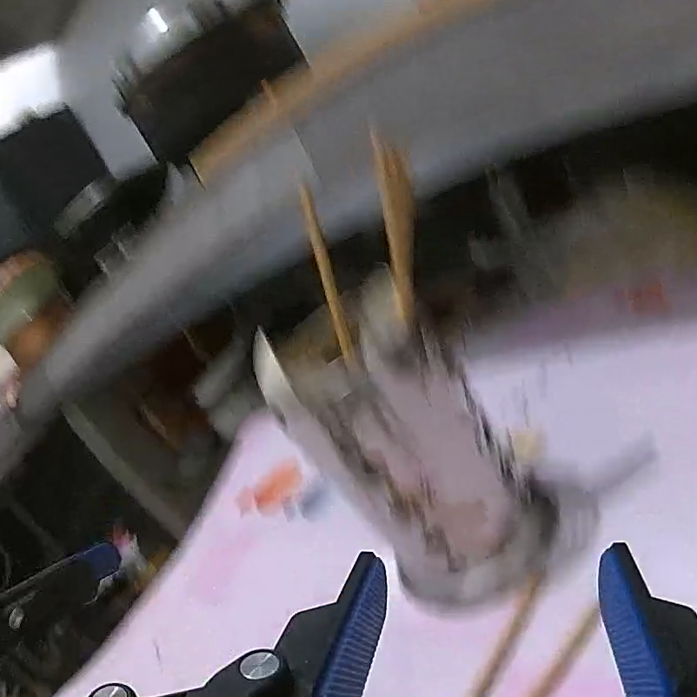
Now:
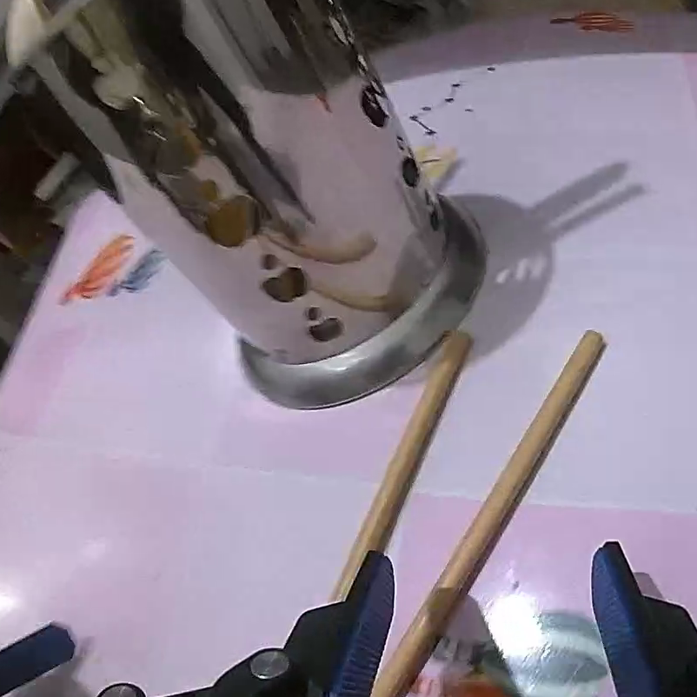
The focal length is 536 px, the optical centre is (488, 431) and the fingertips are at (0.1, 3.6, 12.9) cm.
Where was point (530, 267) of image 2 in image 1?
[586, 514]
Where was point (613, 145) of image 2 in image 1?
[649, 411]
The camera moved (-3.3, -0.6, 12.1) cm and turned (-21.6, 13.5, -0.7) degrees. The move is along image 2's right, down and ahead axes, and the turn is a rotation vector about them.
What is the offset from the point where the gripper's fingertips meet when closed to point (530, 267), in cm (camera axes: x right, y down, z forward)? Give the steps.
Match in image 1: (586, 514)
Lens distortion: small
With the camera's turn undone = (586, 514) rotated by (21.6, -13.5, 0.7) degrees = (458, 309)
Disparity in x = 458 - 530 = -72 px
Pixels from centre = 458 - 488 = -30 px
Depth = (focal length * move right - pixels from centre * move ahead) / disparity = (536 * (-3.3) - (-30) * 12.1) / (-72) = (-1768.8 - (-363)) / (-72) = -1405.8 / (-72) = 19.5 cm
Right of the camera ~ 1.6 cm
Down from the camera ~ -6.3 cm
Offset = (right, down, depth) - fingertips = (1.6, -6.3, 19.5) - (0.1, 3.6, 12.9) = (1.5, -9.9, 6.6) cm
Between the fingers? no
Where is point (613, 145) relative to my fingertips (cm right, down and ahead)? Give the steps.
Match in image 1: (649, 411)
Lens distortion: too large to triangulate
Estimated depth ~ 22.4 cm
Right of the camera ~ 6.0 cm
Down from the camera ~ -13.7 cm
Offset = (right, down, depth) - fingertips = (6.0, -13.7, 22.4) - (0.1, 3.6, 12.9) = (5.9, -17.3, 9.5) cm
Between the fingers? no
